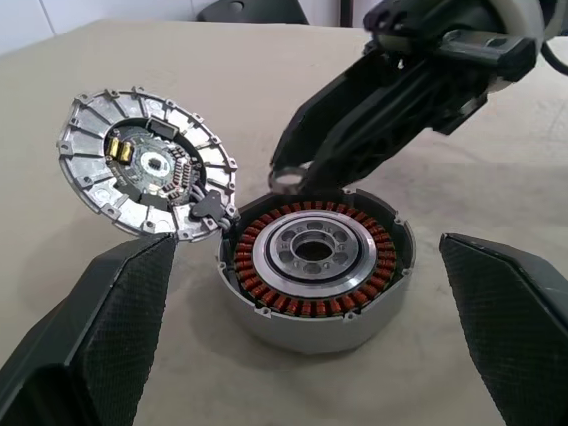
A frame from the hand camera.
Query: Distance from camera: which is greater, the spot at (274, 328) or the spot at (513, 190)?
Result: The spot at (513, 190).
Query: How far does the camera sit from the lid at (148, 166)?
Result: 18.9 centimeters.
Query: Along the viewing direction, how far away is the motor housing at (315, 256)?
Result: 19.2 centimeters.
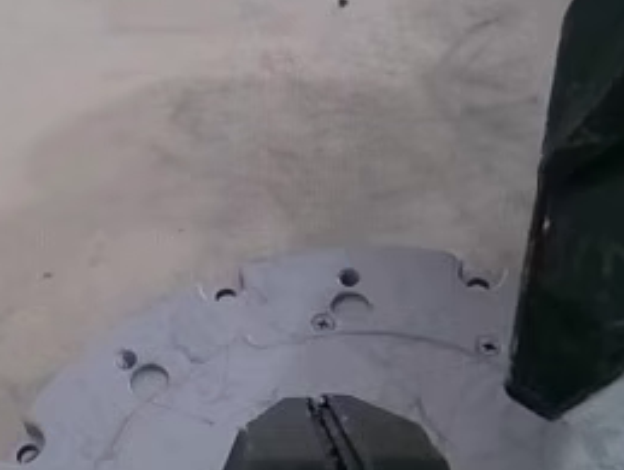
Query: Distance from camera: which is greater, the spot at (251, 78) or the spot at (232, 251)?
Result: The spot at (251, 78).
Query: How far does the camera sit from the spot at (586, 307)?
Result: 8.3 centimeters.
Query: Along the viewing direction, how far away is the spot at (220, 184)?
Result: 17.9 centimeters.
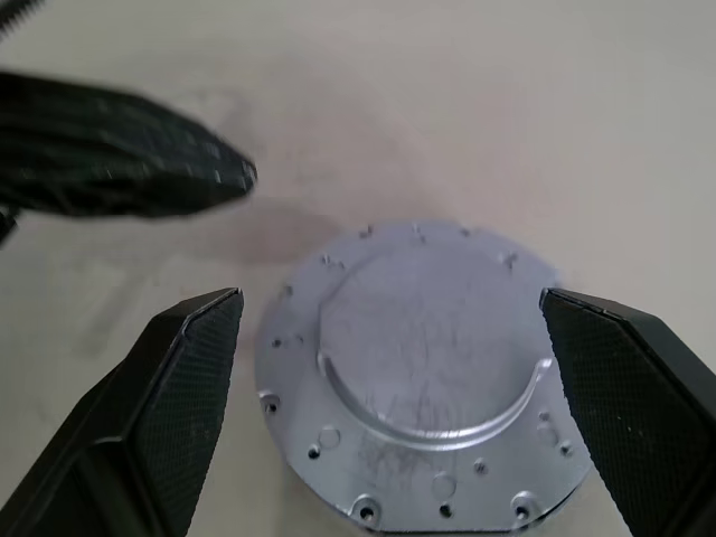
Query: Distance from camera: which is greater, the spot at (341, 365) or the spot at (162, 492)?
Result: The spot at (341, 365).
Query: How far does the camera sit from the lid at (426, 375)?
Result: 10.6 centimeters.
Query: Along the viewing direction, how far away is the spot at (505, 324)?
Result: 11.3 centimeters.
